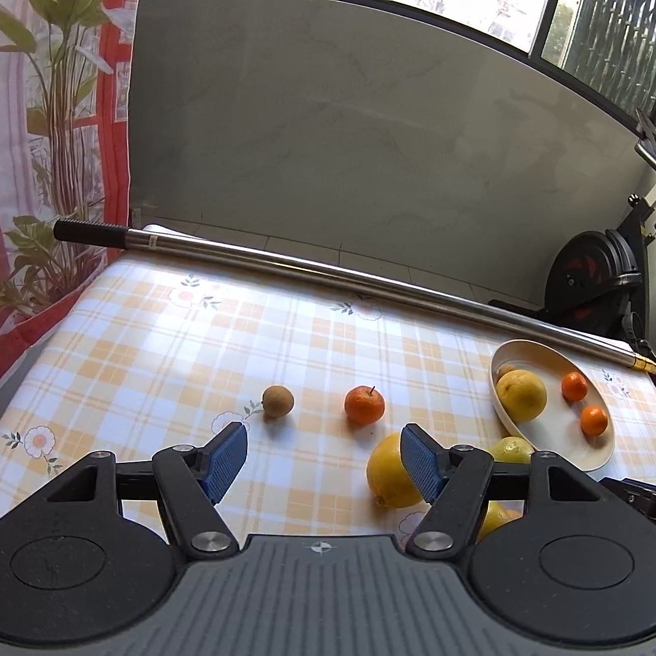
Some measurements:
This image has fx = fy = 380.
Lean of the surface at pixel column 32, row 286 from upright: 3 degrees
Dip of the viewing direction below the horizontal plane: 40 degrees
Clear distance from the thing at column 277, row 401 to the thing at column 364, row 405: 4.6 centimetres
